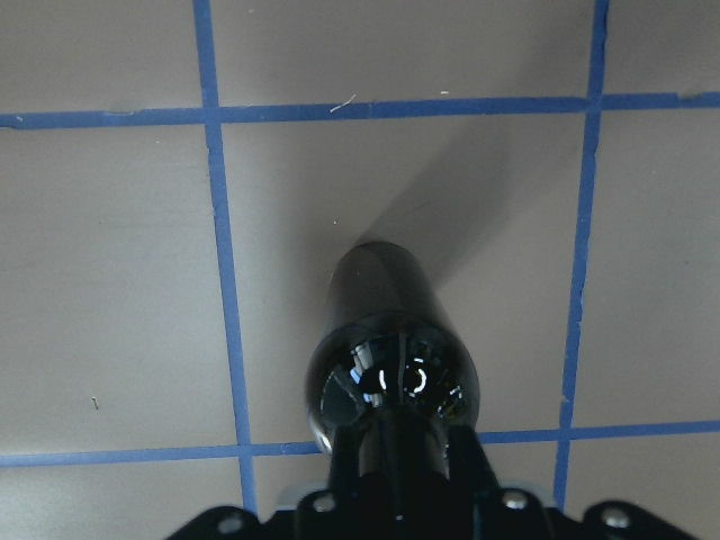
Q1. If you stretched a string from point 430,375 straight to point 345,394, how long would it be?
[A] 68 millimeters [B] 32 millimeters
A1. [B]

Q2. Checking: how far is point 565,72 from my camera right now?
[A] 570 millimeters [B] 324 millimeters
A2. [B]

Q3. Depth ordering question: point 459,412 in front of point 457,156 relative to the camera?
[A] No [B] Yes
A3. [B]

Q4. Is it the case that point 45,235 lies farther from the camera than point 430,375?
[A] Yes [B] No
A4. [A]

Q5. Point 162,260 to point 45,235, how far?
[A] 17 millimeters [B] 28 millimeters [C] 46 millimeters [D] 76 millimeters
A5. [D]

